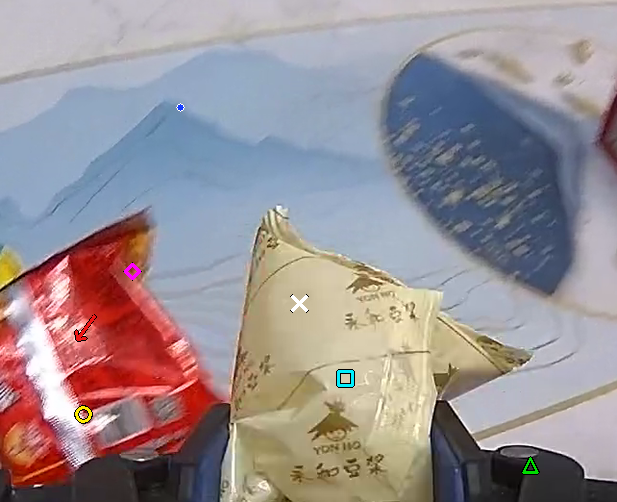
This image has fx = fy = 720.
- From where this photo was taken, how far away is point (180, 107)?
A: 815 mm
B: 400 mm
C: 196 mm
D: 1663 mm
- B: 400 mm
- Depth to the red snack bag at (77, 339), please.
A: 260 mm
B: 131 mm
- A: 260 mm
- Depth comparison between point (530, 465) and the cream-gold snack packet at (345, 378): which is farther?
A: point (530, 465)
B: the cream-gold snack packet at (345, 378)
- B: the cream-gold snack packet at (345, 378)
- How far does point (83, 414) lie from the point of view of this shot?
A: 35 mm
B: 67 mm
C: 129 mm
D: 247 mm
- D: 247 mm
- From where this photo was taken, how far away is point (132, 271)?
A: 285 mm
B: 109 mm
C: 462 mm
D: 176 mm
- A: 285 mm
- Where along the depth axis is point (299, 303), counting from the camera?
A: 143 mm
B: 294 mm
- A: 143 mm
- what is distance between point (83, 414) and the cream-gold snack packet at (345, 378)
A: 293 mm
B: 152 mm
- B: 152 mm
